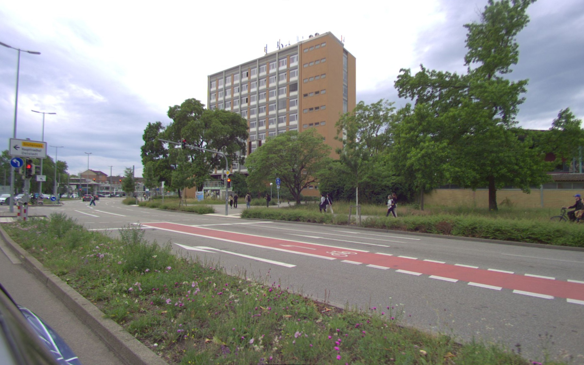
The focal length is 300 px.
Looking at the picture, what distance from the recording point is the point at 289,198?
56460 millimetres

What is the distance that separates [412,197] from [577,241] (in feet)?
74.3

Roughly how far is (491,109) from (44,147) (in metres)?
28.2

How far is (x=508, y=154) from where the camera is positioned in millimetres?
19466

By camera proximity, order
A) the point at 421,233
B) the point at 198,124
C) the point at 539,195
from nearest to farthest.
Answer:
the point at 421,233 → the point at 539,195 → the point at 198,124

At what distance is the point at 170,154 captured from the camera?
5487cm

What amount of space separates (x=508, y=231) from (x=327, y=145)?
69.1 ft

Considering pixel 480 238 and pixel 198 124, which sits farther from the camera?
pixel 198 124

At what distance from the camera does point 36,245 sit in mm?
7247

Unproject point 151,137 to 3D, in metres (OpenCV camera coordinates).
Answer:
(-26.70, -8.49, 59.65)

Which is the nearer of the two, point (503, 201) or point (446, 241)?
point (446, 241)

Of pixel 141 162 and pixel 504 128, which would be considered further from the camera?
pixel 141 162

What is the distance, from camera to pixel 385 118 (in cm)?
4937

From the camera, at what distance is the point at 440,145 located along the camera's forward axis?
22949 mm

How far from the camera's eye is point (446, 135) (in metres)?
21.7

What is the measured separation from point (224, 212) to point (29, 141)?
15655mm

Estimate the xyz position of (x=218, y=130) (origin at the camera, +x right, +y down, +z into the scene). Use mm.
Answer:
(-12683, -9171, 55694)

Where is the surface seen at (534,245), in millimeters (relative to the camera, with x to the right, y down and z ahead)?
(9164, 2304, 11235)

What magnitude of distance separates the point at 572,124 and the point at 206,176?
50.0 meters

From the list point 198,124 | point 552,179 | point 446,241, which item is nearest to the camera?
point 446,241

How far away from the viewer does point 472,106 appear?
18.8 metres

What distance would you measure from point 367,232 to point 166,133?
168 ft

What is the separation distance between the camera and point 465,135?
26.2 meters
